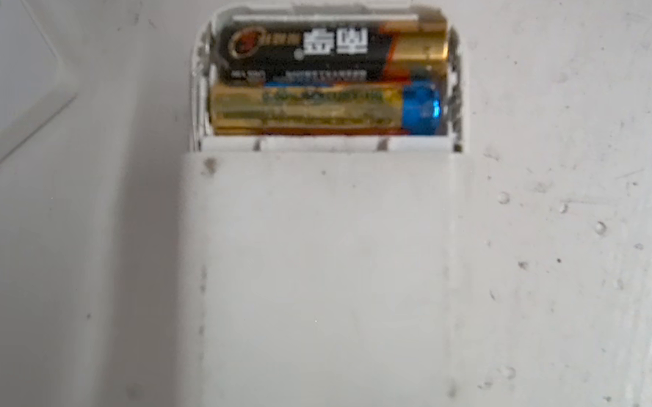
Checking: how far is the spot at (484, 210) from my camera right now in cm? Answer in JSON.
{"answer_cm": 15.6}
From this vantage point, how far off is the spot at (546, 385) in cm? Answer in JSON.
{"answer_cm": 14.9}
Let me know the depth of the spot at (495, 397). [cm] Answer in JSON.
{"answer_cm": 15.1}
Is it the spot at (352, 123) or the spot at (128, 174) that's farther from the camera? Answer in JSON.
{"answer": "spot at (128, 174)"}
